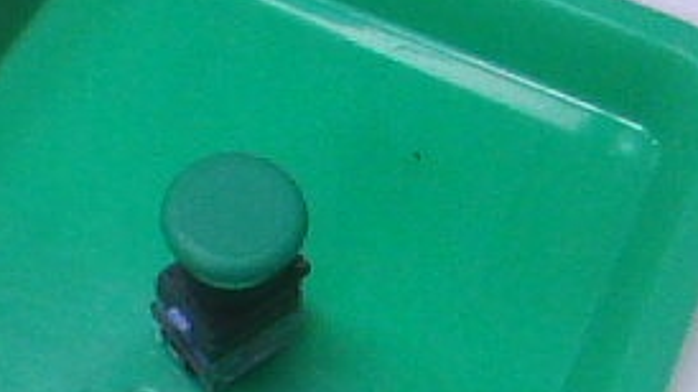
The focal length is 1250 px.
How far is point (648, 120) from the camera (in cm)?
41.4
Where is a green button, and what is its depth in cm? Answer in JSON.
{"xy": [230, 215], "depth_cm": 31.5}
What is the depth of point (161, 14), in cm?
44.2
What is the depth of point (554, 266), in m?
0.393
